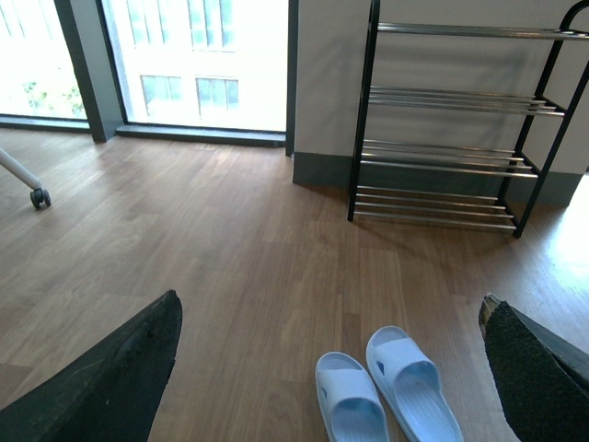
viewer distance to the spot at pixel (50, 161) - 150.2 cm
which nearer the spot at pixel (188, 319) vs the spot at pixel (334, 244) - The spot at pixel (188, 319)
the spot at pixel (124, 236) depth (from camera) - 101.2 cm
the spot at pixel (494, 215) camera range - 108.0 cm
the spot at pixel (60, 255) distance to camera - 93.6 cm
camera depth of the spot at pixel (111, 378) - 6.8 cm
